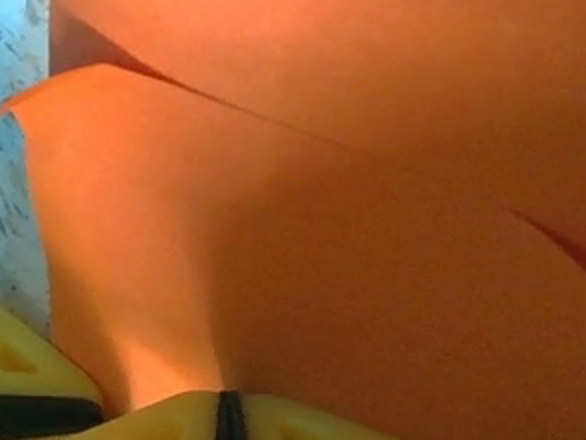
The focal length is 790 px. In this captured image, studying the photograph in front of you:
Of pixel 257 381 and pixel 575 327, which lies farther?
pixel 257 381

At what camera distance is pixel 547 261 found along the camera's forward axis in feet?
0.194

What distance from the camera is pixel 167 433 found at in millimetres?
80

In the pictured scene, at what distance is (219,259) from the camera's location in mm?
81

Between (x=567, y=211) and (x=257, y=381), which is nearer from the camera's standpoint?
(x=567, y=211)

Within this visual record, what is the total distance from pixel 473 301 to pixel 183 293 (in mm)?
35

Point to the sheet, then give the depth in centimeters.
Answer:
(439, 53), 5.6 centimeters

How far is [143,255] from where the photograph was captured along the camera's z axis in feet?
0.289

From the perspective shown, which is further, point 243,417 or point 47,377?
point 47,377

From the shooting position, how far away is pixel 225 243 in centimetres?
7.9

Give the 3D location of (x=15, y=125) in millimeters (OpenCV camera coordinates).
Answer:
(-37, -12, 100)

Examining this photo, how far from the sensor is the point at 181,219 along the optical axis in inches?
3.19

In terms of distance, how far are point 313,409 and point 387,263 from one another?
24mm

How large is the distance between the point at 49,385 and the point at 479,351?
6.6cm

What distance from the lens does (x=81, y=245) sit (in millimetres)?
96

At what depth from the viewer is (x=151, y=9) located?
6.9 cm

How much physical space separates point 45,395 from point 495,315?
6.9 centimetres

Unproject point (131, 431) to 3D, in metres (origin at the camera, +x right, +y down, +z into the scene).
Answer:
(-0.016, 0.021, 0.079)
